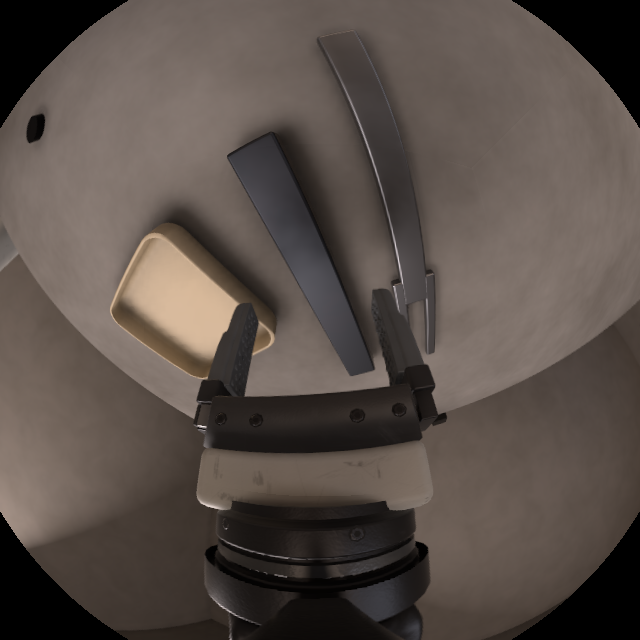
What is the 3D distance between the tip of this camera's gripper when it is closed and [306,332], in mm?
79

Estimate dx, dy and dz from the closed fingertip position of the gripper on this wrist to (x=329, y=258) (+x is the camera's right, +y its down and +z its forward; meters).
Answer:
(0.010, -0.030, 0.005)

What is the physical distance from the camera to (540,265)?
150mm

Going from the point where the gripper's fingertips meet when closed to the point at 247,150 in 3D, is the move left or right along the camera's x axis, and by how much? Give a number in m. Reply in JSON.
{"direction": "left", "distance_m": 0.032}

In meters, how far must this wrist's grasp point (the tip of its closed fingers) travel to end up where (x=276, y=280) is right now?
0.050

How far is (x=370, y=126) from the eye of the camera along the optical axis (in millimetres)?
86

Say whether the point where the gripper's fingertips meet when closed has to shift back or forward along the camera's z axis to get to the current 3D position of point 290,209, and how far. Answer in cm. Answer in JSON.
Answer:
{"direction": "back", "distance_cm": 1.8}

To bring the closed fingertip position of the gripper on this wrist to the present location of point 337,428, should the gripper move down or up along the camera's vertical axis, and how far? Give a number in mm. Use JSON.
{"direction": "down", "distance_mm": 40}

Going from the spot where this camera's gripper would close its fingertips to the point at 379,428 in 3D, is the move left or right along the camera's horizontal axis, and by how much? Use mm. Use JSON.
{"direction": "right", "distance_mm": 22}

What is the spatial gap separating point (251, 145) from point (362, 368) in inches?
8.12

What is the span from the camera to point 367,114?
81 millimetres

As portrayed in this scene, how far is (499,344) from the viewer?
23.8cm

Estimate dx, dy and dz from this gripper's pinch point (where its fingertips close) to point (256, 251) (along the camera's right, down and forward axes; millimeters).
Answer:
(-40, -40, 18)

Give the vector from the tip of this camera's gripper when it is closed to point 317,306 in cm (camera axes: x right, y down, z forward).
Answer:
(0.3, -0.2, 3.1)

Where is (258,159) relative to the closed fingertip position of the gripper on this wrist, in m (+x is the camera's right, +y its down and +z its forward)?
(-0.027, -0.073, -0.039)

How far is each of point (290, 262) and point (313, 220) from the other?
31 millimetres

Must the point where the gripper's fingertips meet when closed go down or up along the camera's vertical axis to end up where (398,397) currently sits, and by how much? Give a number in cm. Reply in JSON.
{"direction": "down", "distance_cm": 3.2}

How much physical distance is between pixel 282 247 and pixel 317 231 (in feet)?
0.076

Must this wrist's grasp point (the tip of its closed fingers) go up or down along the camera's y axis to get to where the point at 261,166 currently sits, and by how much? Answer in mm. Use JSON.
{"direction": "up", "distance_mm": 70}

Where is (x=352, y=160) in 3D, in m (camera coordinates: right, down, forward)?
(0.019, -0.093, 0.107)
